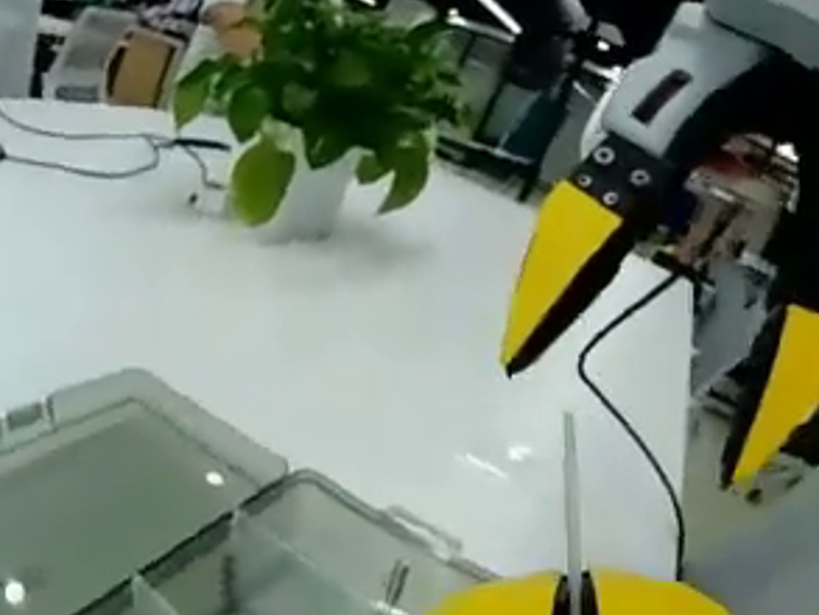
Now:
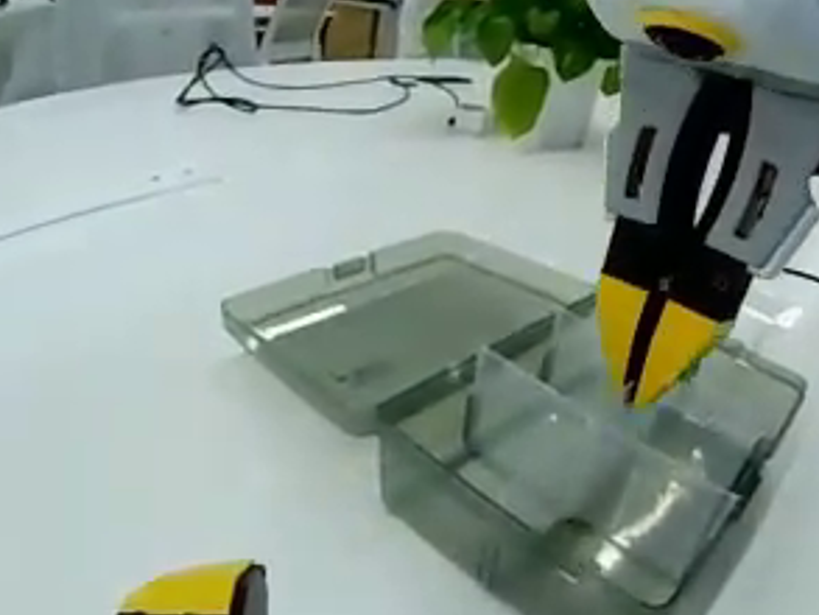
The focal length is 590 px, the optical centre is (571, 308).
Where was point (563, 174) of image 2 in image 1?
[293, 275]
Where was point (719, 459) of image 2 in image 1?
out of view
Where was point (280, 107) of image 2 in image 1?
[26, 160]
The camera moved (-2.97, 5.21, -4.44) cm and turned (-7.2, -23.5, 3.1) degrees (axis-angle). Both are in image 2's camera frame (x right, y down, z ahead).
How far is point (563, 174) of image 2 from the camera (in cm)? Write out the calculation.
In image 1: (293, 275)
Lens distortion: too large to triangulate
Estimated depth ≈ 63.8 cm
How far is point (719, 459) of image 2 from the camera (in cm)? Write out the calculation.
In image 1: out of view, so can't triangulate
Estimated depth ≈ 27.1 cm
